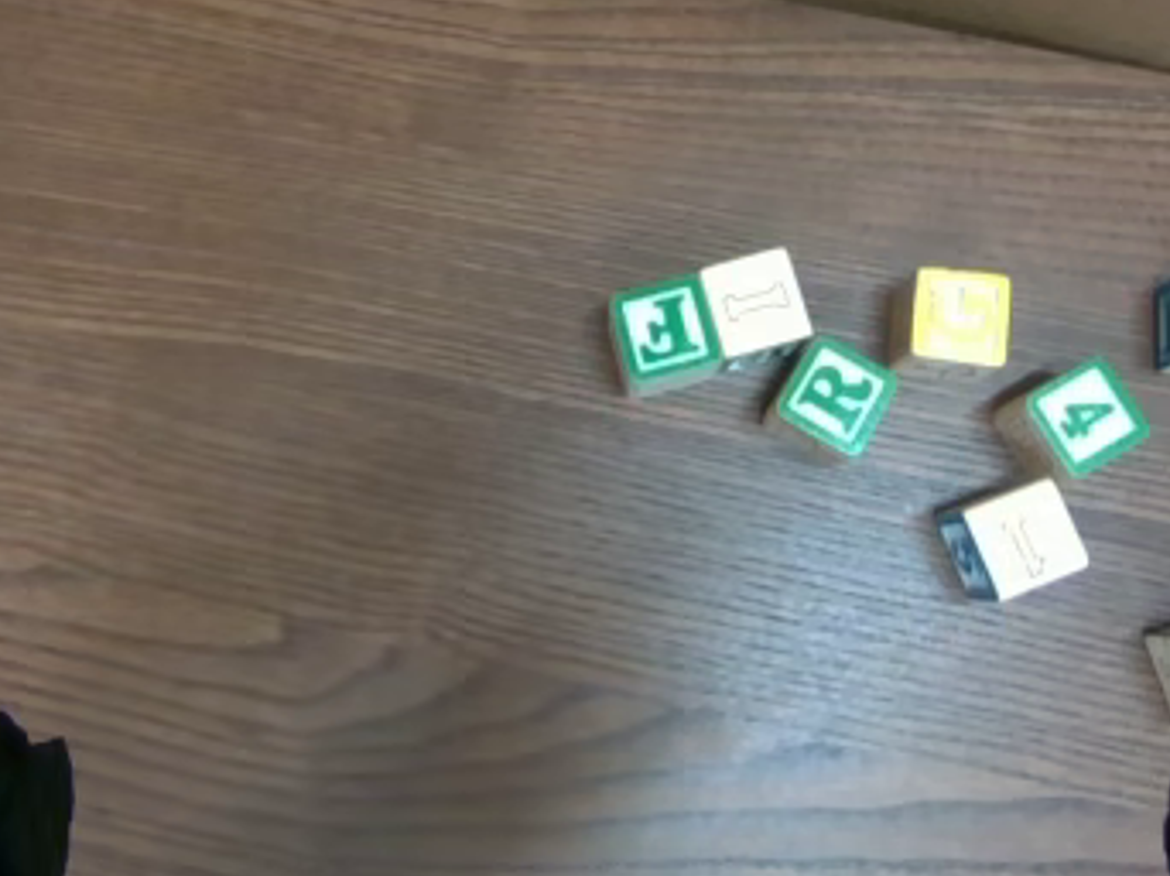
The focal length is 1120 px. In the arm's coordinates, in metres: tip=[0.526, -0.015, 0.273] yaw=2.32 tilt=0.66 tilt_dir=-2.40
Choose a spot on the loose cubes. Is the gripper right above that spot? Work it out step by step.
Loose cubes: pixel (959, 316)
Going straight down, the gripper lands at: (565, 662)
Error right in the picture ≈ 0.125 m
Error up in the picture ≈ 0.109 m
Picture right, in the arm's axes = (cos(yaw), sin(yaw)) = (cos(2.32), sin(2.32)) = (-0.681, 0.732)
Picture up, in the arm's axes = (-sin(yaw), cos(yaw)) = (-0.732, -0.681)
Move = error right × picture right + error up × picture up = 0.125 × (-0.681, 0.732) + 0.109 × (-0.732, -0.681) = (-0.165, 0.017) m
Goal = tip + move = (0.526, -0.015) + (-0.165, 0.017) = (0.361, 0.002) m
Length of the move = √((-0.165)² + 0.017²) = 0.166 m
Lined up (within 0.02 m)? 0.166 ≥ 0.02, so no
